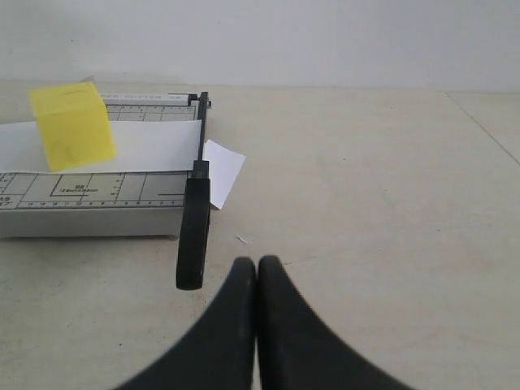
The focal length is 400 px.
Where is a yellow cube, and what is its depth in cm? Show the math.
Position in the image: (71, 125)
Endpoints: (64, 85), (82, 165)
Apparent size = √((82 − 64)² + (165 − 85)²) = 82 px
Physical size ≈ 8.1 cm
Distance = focal length × physical size ÷ apparent size = 400 × 8.1 ÷ 82 = 39.5 cm
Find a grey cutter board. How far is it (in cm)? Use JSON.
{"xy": [88, 199], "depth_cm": 35.8}
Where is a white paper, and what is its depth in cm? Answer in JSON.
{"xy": [151, 146], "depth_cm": 43.2}
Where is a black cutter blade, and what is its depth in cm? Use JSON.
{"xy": [194, 219], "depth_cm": 28.5}
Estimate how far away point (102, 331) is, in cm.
29.5
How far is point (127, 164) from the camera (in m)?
0.402
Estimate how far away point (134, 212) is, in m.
0.351
